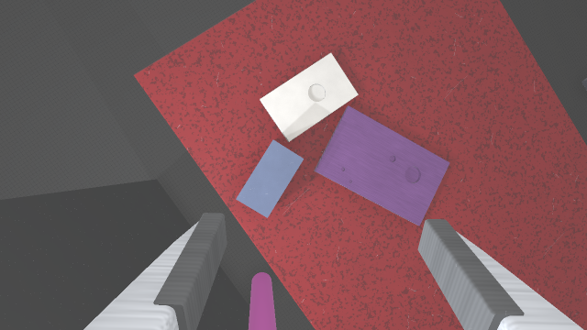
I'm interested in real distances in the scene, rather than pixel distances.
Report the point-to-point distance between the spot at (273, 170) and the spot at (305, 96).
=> Approximately 11.7 centimeters.
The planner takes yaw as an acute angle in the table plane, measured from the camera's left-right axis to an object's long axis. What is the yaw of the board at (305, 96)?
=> Approximately 35°.
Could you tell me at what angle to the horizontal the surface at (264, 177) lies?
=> Approximately 0°.
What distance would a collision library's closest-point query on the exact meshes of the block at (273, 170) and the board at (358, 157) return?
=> Approximately 2.7 centimeters.
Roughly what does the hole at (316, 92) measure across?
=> Approximately 2.5 centimeters.
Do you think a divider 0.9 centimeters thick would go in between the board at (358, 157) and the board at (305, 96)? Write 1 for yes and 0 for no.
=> 0
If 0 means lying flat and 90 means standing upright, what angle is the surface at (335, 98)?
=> Approximately 0°.
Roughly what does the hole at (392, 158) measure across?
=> Approximately 1.0 centimeters.
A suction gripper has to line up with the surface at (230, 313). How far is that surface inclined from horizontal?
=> Approximately 90°.
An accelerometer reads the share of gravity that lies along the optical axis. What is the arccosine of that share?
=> Approximately 7°.
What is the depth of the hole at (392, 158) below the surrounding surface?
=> Approximately 0.4 centimeters.
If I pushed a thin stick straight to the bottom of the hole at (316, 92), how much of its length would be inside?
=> Approximately 0.4 centimeters.
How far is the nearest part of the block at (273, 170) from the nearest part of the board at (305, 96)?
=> Approximately 1.3 centimeters.
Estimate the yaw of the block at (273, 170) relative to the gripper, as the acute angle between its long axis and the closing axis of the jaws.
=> Approximately 60°.
